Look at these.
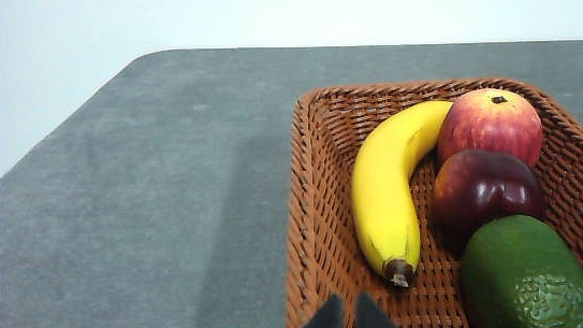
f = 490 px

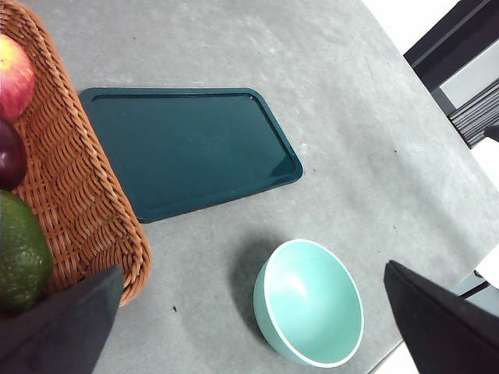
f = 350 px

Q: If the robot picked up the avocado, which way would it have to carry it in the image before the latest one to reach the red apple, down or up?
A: up
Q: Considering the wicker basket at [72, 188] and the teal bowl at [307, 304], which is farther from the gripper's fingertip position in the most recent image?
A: teal bowl
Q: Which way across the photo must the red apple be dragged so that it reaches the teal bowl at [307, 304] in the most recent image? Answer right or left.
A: right
